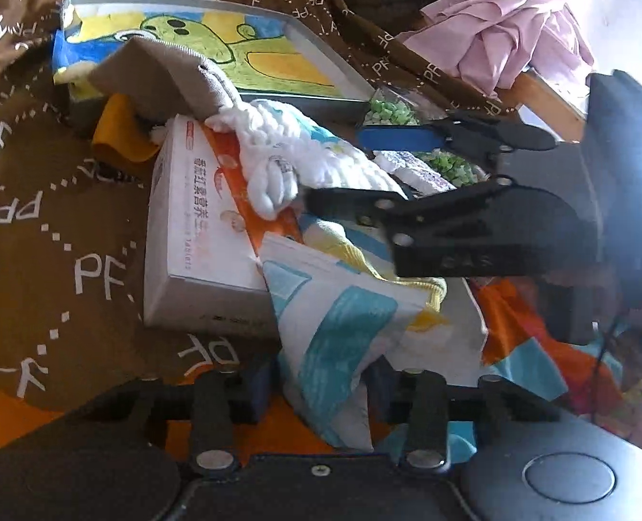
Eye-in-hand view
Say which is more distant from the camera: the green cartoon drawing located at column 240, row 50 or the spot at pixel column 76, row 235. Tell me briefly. Probably the green cartoon drawing located at column 240, row 50.
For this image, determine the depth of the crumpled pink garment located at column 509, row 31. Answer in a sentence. I'd estimate 18.7 in.
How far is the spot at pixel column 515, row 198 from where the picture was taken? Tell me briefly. About 5.9 in.
